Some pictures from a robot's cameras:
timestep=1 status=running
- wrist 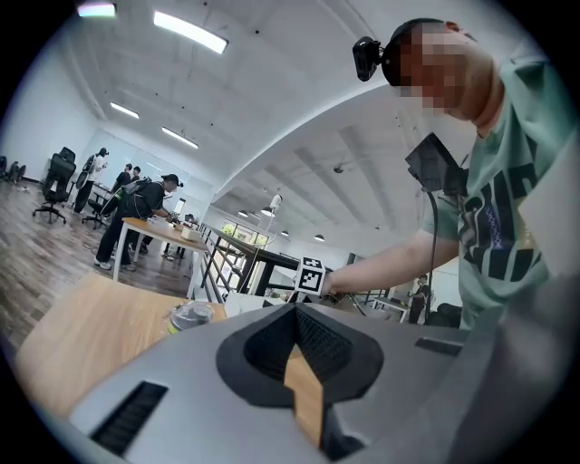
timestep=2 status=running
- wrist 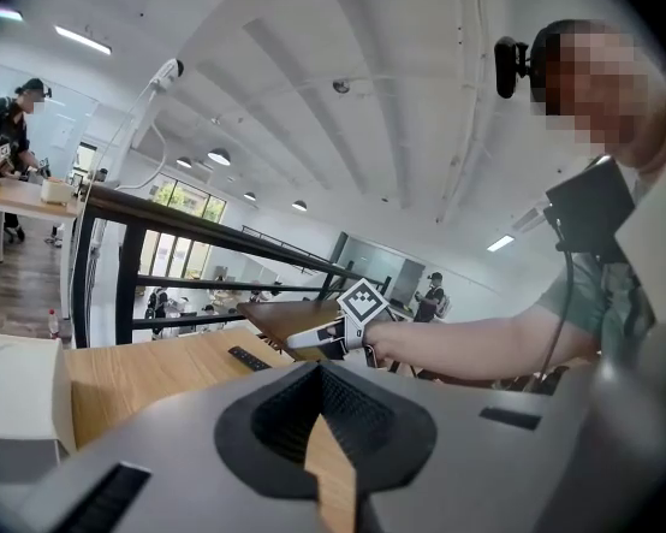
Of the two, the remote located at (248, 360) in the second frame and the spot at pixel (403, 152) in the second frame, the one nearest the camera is the remote located at (248, 360) in the second frame.
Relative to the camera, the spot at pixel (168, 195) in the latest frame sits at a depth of 16.2 feet.
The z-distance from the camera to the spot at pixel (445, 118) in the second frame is 6.6 feet.
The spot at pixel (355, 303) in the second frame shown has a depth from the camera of 1.0 feet.
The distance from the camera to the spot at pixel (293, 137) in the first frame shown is 4.0 feet.
